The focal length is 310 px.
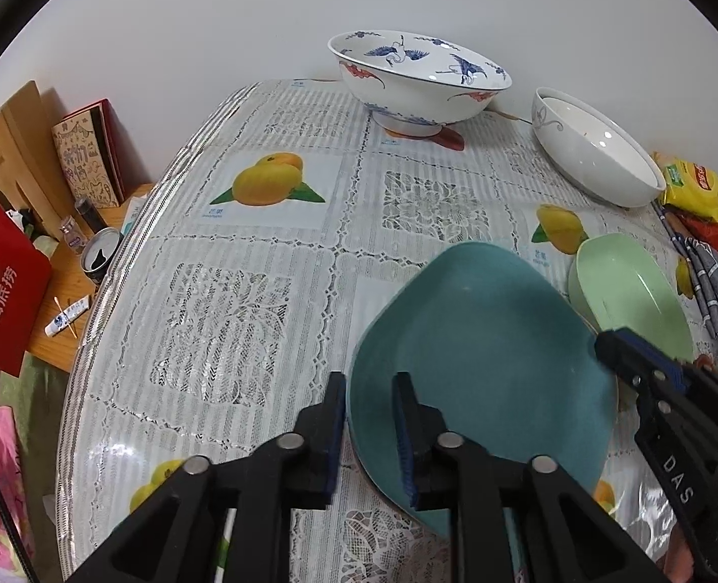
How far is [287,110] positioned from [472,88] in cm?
19.7

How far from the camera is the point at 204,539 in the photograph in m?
0.046

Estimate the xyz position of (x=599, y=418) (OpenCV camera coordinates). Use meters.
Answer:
(0.130, 0.067, 0.120)

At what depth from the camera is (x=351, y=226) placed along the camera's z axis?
0.209m

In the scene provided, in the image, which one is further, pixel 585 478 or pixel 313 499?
pixel 585 478

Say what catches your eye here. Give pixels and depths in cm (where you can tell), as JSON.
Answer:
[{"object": "blue-crane bowl", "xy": [419, 78], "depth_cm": 18.8}, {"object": "teal square plate", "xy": [479, 366], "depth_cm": 14.9}, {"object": "lace fruit-print tablecloth", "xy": [252, 275]}, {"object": "red bag", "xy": [0, 280]}, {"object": "green square plate", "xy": [630, 290], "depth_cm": 20.7}]

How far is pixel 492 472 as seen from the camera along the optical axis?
0.202ft

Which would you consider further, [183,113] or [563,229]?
[183,113]

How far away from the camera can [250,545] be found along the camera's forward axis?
4.2 centimetres

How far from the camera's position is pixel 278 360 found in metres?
0.160

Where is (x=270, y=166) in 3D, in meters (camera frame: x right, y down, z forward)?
(-0.074, -0.105, 0.239)

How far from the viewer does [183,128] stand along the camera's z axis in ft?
1.336

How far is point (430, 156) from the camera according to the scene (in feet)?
0.866

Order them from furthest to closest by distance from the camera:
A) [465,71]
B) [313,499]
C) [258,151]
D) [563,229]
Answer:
[465,71]
[258,151]
[563,229]
[313,499]

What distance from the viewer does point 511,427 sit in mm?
137

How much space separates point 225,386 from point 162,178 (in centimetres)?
21.0

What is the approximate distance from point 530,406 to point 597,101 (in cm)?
45.7

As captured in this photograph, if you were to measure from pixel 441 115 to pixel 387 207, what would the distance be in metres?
0.104
